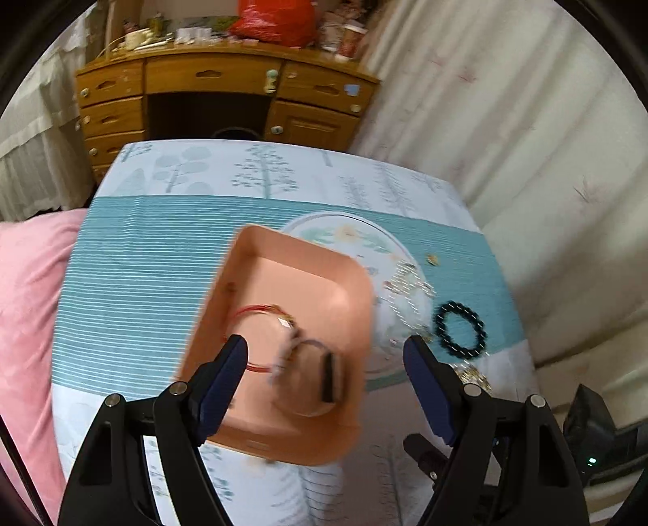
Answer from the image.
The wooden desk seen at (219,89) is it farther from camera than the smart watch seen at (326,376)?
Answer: Yep
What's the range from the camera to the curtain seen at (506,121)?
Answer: The curtain seen at (506,121) sits about 34.3 cm away.
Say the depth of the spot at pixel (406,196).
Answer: Estimated at 39.3 cm.
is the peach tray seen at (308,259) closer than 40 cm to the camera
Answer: Yep
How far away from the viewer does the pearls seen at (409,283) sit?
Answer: Depth: 29.3 cm.
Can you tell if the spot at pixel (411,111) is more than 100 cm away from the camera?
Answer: Nope
